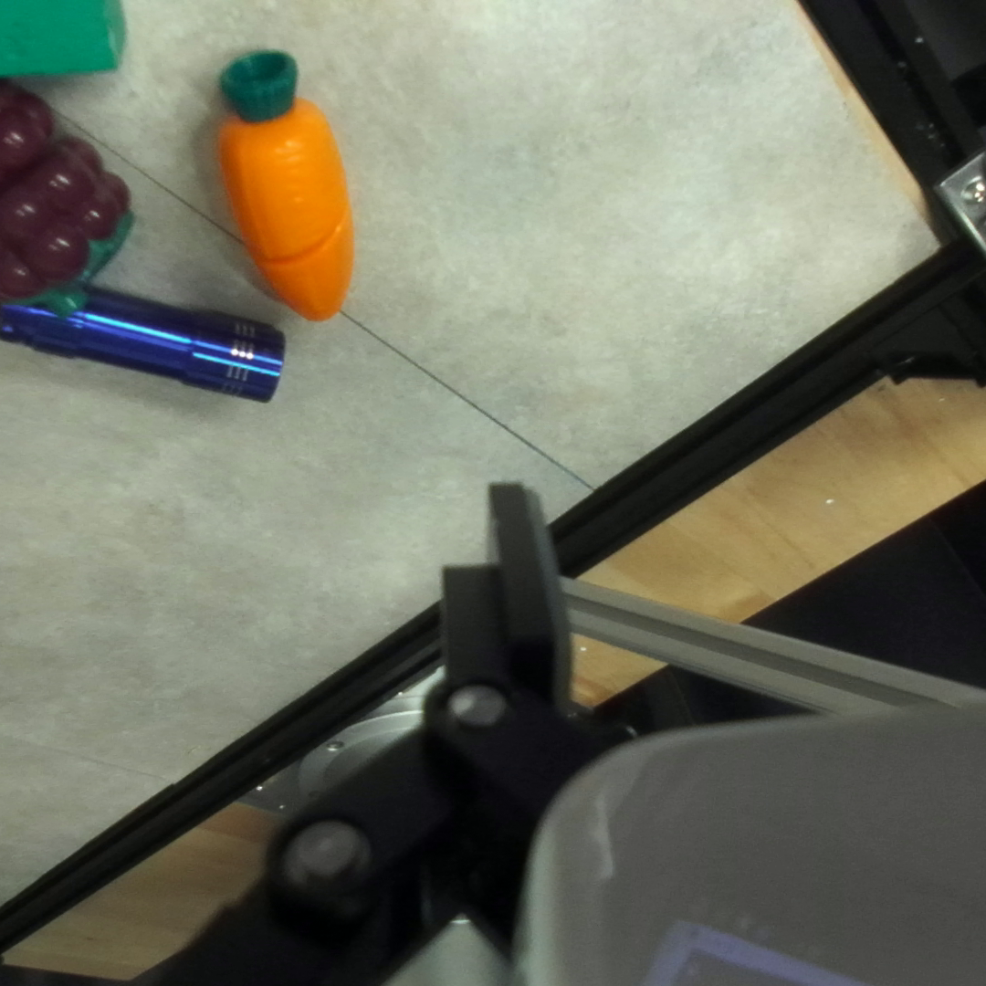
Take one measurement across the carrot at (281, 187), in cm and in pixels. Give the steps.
True size ≈ 3.2 cm
Opposite edges: (229, 200), (343, 172)
Apparent size = √((343 - 229)² + (200 - 172)²) = 117 px
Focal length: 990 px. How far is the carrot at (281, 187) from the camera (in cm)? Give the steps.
Distance from the camera = focal length · true size / apparent size = 990 · 3.2 / 117 = 27.1 cm
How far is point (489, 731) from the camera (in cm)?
10.2
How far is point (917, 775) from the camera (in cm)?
7.7
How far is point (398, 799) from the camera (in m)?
0.102
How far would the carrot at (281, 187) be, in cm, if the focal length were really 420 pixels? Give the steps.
Distance from the camera = focal length · true size / apparent size = 420 · 3.2 / 117 = 11.5 cm
